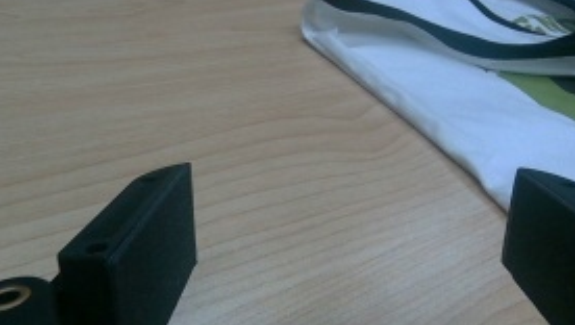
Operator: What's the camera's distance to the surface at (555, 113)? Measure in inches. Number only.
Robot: 9.1
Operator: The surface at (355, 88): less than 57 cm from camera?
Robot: Yep.
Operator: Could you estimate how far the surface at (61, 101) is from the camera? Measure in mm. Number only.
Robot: 214
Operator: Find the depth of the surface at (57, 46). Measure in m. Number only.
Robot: 0.251
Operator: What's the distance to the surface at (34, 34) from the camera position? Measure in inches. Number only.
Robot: 10.2
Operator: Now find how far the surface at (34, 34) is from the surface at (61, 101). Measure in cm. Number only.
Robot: 7.5
